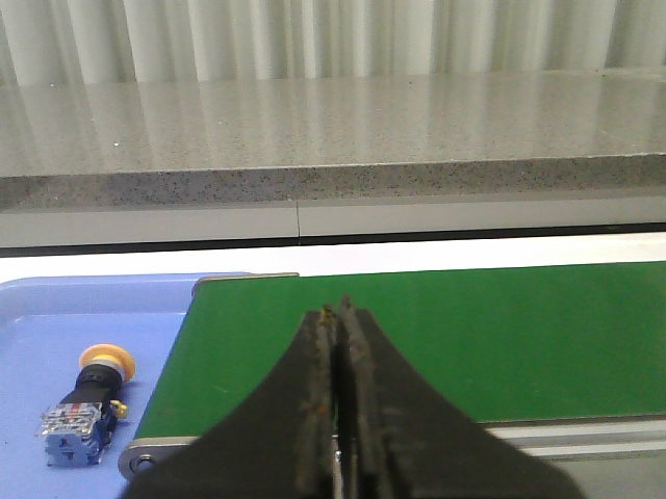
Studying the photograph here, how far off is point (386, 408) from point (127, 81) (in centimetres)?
110.8

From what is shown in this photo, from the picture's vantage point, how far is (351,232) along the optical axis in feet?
1.910

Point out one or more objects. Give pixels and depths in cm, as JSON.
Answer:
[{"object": "blue tray", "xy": [62, 312], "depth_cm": 46.1}, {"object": "green belt", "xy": [438, 333], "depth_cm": 31.8}, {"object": "button", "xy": [86, 404], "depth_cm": 32.3}]

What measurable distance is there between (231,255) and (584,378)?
0.378 m

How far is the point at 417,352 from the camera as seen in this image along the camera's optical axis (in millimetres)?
302

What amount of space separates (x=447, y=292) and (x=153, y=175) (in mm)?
339

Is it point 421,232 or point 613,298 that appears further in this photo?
point 421,232

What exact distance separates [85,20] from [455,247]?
0.858m

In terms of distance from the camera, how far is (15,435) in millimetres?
341

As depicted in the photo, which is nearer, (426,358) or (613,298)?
(426,358)

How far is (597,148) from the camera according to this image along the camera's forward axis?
56.7 centimetres

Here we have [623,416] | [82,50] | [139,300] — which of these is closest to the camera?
[623,416]

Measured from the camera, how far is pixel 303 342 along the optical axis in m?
0.103

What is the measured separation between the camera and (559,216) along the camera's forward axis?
22.76 inches

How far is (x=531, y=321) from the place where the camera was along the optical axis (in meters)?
0.325

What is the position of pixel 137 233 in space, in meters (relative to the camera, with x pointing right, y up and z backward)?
(-0.218, -0.008, -0.570)

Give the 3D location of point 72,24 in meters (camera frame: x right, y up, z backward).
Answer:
(-0.504, 0.389, -0.991)

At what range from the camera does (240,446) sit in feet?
0.212
